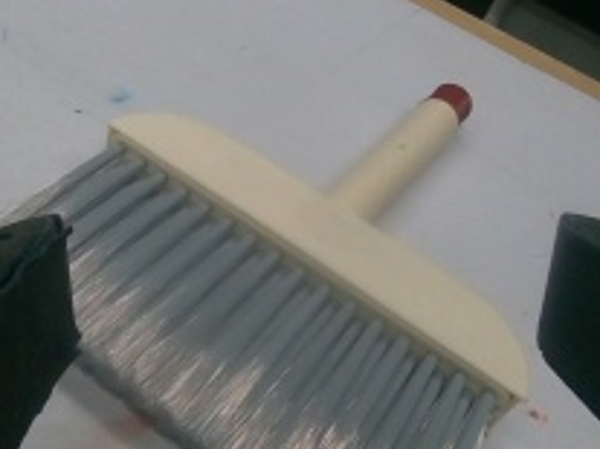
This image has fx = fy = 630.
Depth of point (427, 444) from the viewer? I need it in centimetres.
Around 17.1 centimetres.
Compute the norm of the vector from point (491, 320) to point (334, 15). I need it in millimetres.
Around 257 millimetres.
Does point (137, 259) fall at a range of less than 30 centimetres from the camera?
Yes.
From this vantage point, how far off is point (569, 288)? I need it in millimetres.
Around 94 millimetres.
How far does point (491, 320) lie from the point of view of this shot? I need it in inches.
Around 8.1 inches.
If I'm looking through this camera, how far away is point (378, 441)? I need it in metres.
Around 0.169 metres.
